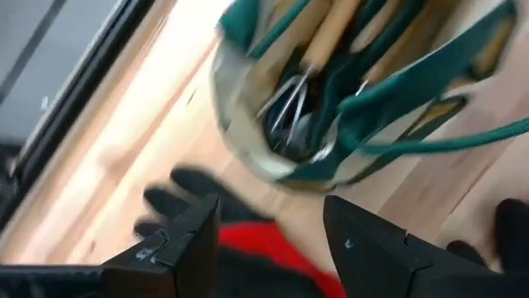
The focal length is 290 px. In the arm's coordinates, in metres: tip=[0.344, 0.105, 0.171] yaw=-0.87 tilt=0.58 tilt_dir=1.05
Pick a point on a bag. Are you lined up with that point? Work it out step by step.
Bag: pixel (349, 116)
Where the gripper would land: (297, 216)
Offset right in the image ≈ 0.034 m
Offset up in the image ≈ 0.047 m
Image right, in the arm's axes = (cos(yaw), sin(yaw)) = (cos(-0.87), sin(-0.87)) = (0.645, -0.764)
Image up, in the arm's axes = (-sin(yaw), cos(yaw)) = (0.764, 0.645)
Move = offset right × image right + offset up × image up = 0.034 × (0.645, -0.764) + 0.047 × (0.764, 0.645) = (0.058, 0.004) m
New position = tip + move = (0.344, 0.105) + (0.058, 0.004) = (0.402, 0.109) m
Distance to move = √(0.058² + 0.004²) = 0.058 m
Lined up (within 0.02 m)? 0.058 ≥ 0.02, so no
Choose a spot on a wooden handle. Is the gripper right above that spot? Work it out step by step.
Wooden handle: pixel (334, 25)
Where the gripper would land: (297, 216)
Offset right in the image ≈ 0.030 m
Offset up in the image ≈ 0.098 m
Image right, in the arm's axes = (cos(yaw), sin(yaw)) = (cos(-0.87), sin(-0.87)) = (0.645, -0.764)
Image up, in the arm's axes = (-sin(yaw), cos(yaw)) = (0.764, 0.645)
Move = offset right × image right + offset up × image up = 0.030 × (0.645, -0.764) + 0.098 × (0.764, 0.645) = (0.094, 0.040) m
New position = tip + move = (0.344, 0.105) + (0.094, 0.040) = (0.438, 0.145) m
Distance to move = √(0.094² + 0.040²) = 0.102 m
Lined up (within 0.02 m)? 0.102 ≥ 0.02, so no
